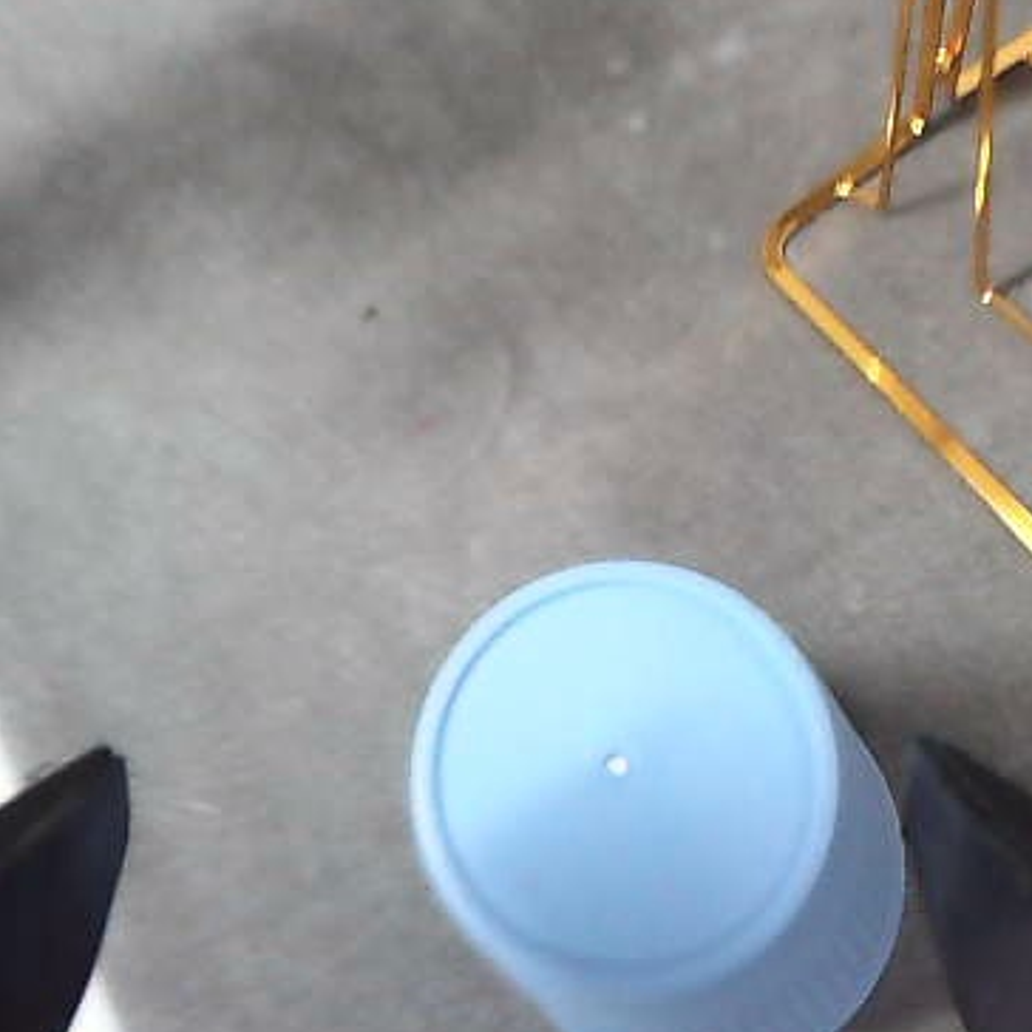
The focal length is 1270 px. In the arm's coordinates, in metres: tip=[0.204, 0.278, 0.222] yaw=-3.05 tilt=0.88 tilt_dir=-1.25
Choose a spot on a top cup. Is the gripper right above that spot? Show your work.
Top cup: at (622, 781)
Spot straight below the gripper: (666, 921)
Offset right in the image ≈ -0.006 m
Offset up in the image ≈ 0.022 m
Image right, in the arm's axes = (cos(yaw), sin(yaw)) = (cos(-3.05), sin(-3.05)) = (-0.996, -0.091)
Image up, in the arm's axes = (-sin(yaw), cos(yaw)) = (0.091, -0.996)
Move = offset right × image right + offset up × image up = -0.006 × (-0.996, -0.091) + 0.022 × (0.091, -0.996) = (0.008, -0.021) m
New position = tip + move = (0.204, 0.278) + (0.008, -0.021) = (0.212, 0.257) m
Length of the move = √(0.008² + (-0.021)²) = 0.022 m
Lined up (within 0.02 m)? 0.022 ≥ 0.02, so no
